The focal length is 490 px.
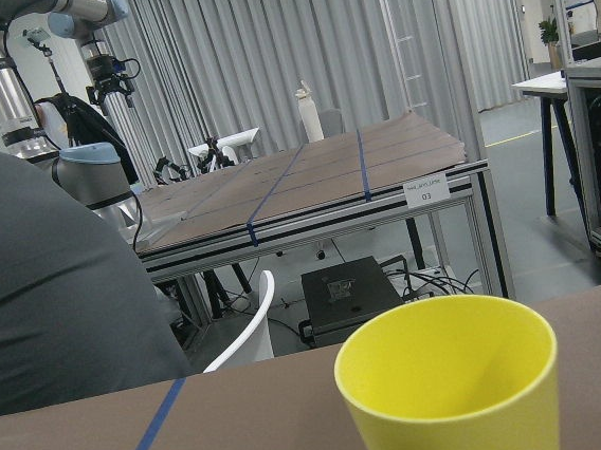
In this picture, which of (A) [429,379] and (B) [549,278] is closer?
(A) [429,379]

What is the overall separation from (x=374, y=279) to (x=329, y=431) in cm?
146.1

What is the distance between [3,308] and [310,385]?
428 millimetres

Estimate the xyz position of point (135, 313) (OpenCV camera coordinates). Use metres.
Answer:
(-0.246, 0.132, 0.733)

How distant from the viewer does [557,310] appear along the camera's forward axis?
0.329 metres

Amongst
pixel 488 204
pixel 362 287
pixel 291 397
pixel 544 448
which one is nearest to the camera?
pixel 544 448

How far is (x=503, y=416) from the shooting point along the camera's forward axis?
14.2 cm

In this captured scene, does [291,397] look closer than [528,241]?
Yes

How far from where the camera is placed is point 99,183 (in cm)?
114.7

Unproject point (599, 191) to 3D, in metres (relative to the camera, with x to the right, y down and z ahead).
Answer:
(1.297, -0.145, 2.119)

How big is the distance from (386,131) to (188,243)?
98.6 cm

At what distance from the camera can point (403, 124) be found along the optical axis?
6.056 feet

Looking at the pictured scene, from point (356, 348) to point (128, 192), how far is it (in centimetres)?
110.7

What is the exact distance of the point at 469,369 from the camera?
0.210 meters

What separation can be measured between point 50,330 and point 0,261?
0.102 m

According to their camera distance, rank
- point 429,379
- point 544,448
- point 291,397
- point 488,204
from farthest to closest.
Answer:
point 488,204 → point 291,397 → point 429,379 → point 544,448

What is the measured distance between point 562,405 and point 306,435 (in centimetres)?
14.2

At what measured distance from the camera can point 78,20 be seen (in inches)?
56.51

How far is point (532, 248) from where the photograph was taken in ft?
7.887

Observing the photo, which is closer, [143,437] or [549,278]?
[143,437]

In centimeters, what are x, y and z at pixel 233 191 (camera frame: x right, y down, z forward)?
(-20.3, -10.1, 148.8)

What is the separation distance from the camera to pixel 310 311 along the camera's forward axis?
1.641m

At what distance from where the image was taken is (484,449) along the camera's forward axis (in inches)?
5.72
